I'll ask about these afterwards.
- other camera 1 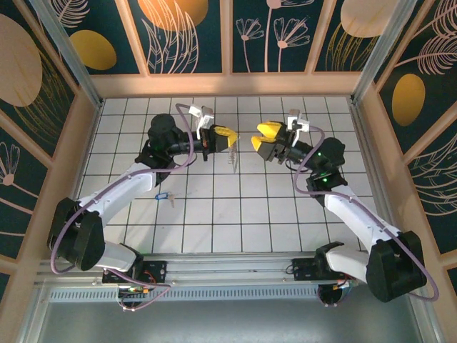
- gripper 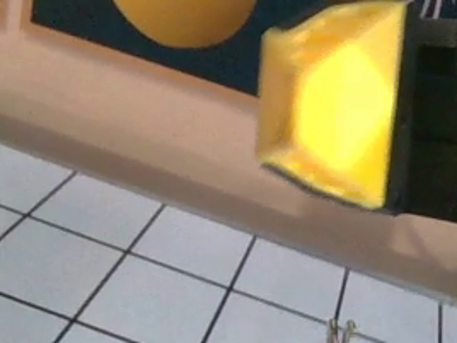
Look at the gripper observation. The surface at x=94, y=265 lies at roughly 61.3 centimetres from the camera.
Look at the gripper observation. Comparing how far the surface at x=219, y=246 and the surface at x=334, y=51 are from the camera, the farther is the surface at x=219, y=246.
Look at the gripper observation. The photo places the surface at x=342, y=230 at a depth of 76.5 centimetres.
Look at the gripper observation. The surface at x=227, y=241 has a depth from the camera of 68.7 centimetres.
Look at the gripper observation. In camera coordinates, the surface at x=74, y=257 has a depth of 61.9 centimetres.
